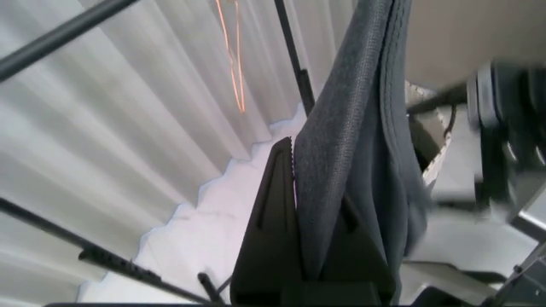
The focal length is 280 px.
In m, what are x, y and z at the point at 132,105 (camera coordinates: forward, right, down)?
(1.155, -0.580, -0.206)

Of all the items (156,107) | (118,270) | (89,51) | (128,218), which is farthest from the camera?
(128,218)

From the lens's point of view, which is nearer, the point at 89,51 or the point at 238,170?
the point at 89,51

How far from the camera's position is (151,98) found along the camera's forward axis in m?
1.158

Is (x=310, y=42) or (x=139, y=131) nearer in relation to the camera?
(x=139, y=131)

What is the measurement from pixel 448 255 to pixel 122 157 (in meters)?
1.403

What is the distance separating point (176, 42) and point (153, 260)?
107.2 centimetres

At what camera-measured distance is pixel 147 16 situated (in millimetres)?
1012

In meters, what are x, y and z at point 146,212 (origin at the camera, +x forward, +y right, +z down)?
(1.433, -0.648, 0.303)

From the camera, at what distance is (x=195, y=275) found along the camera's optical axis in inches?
51.45

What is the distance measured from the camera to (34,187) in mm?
1042

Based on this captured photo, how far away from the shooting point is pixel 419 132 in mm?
1118

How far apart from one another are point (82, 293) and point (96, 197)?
0.588 metres

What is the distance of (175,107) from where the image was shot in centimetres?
125.2

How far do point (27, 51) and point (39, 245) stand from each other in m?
1.106

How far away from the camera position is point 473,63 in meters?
1.347

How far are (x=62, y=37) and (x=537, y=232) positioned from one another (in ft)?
4.823

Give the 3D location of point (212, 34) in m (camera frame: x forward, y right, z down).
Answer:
(1.208, -0.259, -0.525)

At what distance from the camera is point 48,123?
3.223 ft

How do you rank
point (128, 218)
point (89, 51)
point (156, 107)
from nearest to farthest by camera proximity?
point (89, 51), point (156, 107), point (128, 218)

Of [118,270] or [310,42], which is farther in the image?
[310,42]

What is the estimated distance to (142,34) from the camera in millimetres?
1034

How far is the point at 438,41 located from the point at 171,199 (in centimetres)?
164.6
